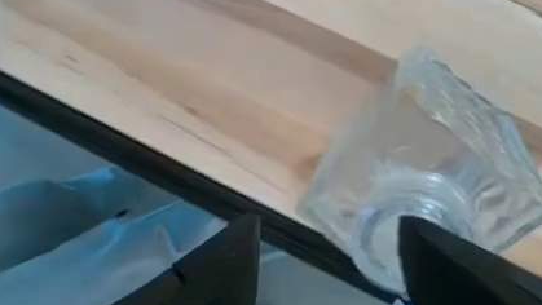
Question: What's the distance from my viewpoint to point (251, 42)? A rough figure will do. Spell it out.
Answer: One hundred eighty-seven millimetres.

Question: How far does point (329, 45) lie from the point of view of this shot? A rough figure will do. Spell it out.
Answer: One hundred seventy-five millimetres.

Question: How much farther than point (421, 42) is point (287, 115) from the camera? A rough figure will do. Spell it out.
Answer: Thirty-three millimetres.

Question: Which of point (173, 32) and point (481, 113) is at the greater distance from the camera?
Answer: Point (173, 32).

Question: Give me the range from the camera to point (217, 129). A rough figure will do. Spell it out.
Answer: Two hundred twelve millimetres.

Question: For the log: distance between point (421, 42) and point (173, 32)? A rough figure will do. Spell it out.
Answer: One hundred ten millimetres.

